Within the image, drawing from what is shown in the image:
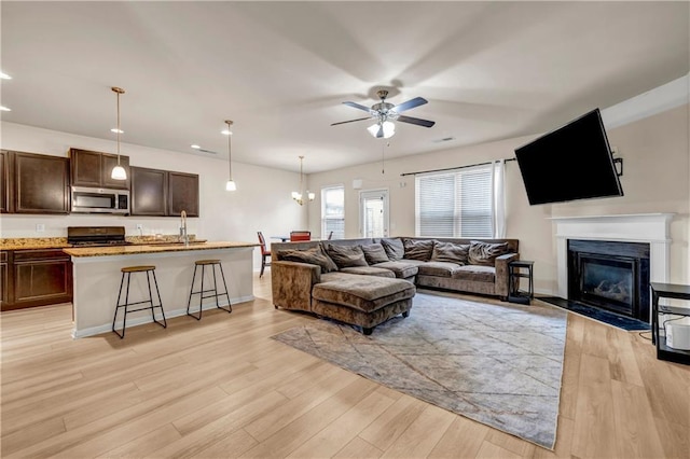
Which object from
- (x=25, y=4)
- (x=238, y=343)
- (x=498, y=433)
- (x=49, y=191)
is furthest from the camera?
(x=49, y=191)

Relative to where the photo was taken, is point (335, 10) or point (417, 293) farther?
point (417, 293)

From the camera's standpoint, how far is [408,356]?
2.75 m

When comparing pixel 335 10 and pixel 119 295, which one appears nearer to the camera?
pixel 335 10

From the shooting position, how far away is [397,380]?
2.32 meters

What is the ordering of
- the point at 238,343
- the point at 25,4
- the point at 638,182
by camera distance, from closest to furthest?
the point at 25,4
the point at 238,343
the point at 638,182

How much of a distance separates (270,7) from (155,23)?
903mm

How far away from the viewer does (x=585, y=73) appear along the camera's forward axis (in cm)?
304

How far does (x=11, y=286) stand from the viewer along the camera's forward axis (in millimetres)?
4168

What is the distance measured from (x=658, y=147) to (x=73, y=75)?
628 centimetres

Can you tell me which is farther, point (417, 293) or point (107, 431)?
point (417, 293)

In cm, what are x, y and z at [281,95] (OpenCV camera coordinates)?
(-72, -154, 347)

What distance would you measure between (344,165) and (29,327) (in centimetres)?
613

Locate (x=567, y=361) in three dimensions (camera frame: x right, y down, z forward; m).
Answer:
(1.94, 1.15, 2.64)

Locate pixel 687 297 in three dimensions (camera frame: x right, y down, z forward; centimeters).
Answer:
(287, 57, 254)

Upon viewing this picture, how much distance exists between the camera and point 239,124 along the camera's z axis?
14.8ft

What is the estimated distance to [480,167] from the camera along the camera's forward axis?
5.65 m

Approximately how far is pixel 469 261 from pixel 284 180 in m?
5.15

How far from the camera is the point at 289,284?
4.09 metres

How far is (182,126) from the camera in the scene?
15.0ft

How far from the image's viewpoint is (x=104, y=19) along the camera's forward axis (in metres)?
2.22

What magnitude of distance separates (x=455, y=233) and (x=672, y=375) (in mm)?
3875

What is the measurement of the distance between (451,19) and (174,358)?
11.7 ft
